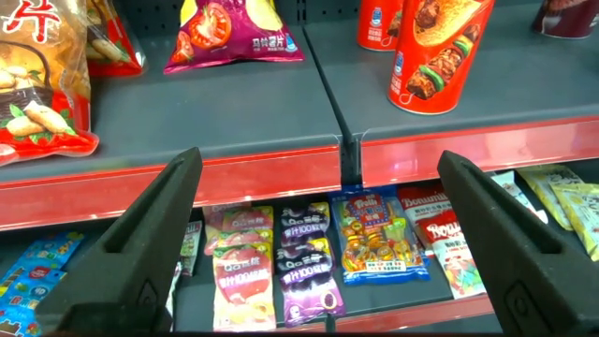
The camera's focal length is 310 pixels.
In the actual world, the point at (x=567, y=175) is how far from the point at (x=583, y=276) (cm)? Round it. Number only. 91
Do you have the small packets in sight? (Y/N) Y.
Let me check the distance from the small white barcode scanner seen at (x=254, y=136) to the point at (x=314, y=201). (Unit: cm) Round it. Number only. Not in view.
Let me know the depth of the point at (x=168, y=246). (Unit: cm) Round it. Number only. 9
